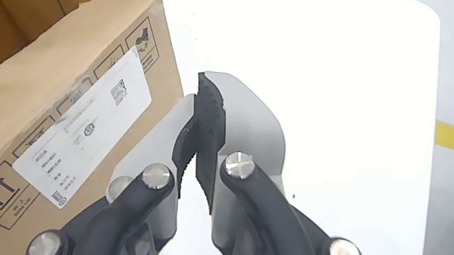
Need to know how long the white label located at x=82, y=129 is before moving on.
Tip to tip, the white label located at x=82, y=129 measures about 0.123 m.
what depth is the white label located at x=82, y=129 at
In camera coordinates, the white label located at x=82, y=129 has a depth of 0.237 m.
